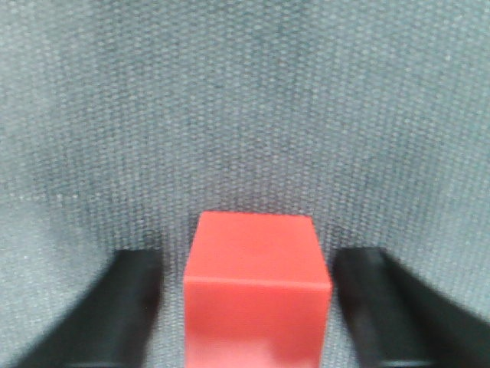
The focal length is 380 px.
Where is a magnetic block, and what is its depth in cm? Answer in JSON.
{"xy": [257, 284], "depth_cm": 8.2}
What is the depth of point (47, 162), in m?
0.10
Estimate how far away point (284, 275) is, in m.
0.08
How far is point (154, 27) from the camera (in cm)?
9.0
